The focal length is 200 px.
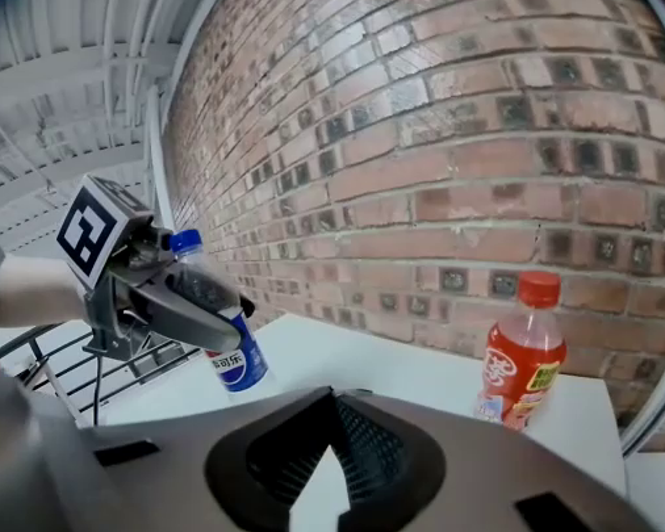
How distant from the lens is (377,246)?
0.384 meters

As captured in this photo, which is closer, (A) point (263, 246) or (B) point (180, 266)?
(B) point (180, 266)

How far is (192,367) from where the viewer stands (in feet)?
1.461

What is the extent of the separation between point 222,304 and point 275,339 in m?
0.381

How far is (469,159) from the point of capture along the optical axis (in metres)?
0.239

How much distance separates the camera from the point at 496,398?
0.114 metres

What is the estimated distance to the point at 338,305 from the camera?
0.504m

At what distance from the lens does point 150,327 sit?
0.411ft

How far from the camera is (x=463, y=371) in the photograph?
282 mm

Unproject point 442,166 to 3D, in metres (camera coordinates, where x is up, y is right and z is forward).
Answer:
(0.155, 0.165, 0.268)

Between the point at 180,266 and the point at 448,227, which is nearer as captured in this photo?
the point at 180,266

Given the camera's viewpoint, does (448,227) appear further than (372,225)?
No

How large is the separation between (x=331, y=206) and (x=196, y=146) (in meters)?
1.030

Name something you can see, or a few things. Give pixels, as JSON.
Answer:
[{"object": "red cap", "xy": [539, 289]}]

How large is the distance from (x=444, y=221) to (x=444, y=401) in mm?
284

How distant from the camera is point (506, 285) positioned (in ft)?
0.802

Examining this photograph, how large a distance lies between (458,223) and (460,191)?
5.0 cm

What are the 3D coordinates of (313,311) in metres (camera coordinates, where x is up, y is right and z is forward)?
(-0.139, -0.058, 0.585)
